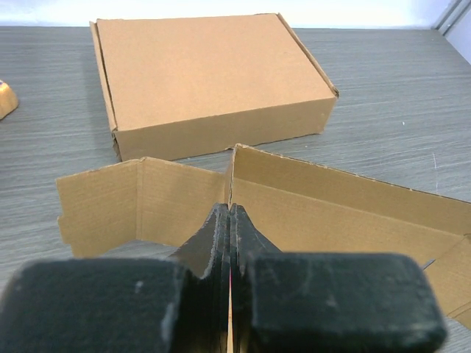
narrower than 14 cm, the box at (193, 86)?
Nope

distance from camera to the box at (193, 86)?
Its depth is about 31.6 cm.

